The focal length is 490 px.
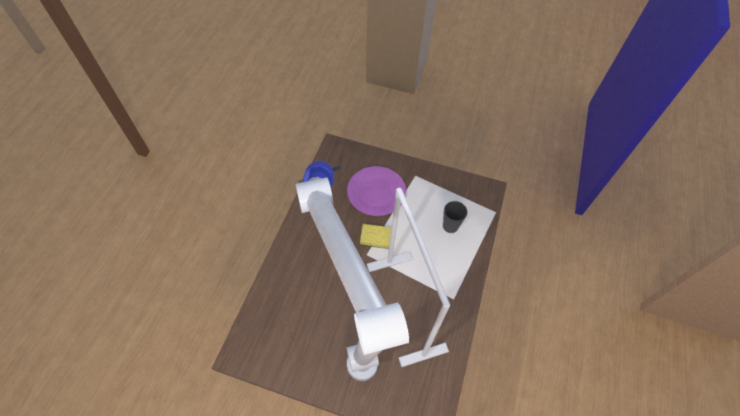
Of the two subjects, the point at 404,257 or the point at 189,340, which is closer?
the point at 404,257

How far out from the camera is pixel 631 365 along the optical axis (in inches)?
90.95

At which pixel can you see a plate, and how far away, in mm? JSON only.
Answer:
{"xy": [375, 190], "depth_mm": 1864}

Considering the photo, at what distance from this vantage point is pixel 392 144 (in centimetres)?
296.4

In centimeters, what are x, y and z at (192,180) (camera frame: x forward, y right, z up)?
(279.8, -102.5, 15.9)

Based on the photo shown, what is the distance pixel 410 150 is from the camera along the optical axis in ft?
9.661

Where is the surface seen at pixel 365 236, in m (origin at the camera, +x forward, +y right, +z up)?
(1.733, -0.016, -0.102)

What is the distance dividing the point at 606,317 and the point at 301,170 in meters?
1.813

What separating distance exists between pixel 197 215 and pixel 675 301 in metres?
2.443

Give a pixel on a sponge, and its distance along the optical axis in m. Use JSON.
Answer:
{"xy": [375, 236], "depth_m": 1.734}

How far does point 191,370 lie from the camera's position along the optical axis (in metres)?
2.254

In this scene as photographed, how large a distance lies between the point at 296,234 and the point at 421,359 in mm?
619

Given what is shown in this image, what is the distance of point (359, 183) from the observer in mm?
1874

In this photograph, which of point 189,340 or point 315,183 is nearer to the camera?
point 315,183

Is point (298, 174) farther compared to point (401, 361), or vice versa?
point (298, 174)

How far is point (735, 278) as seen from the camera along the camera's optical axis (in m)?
1.986

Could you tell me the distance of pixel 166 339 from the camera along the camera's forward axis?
91.50 inches

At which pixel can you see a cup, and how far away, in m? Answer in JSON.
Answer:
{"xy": [454, 214], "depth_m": 1.775}

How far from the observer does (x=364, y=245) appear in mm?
1743

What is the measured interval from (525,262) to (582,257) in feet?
1.034
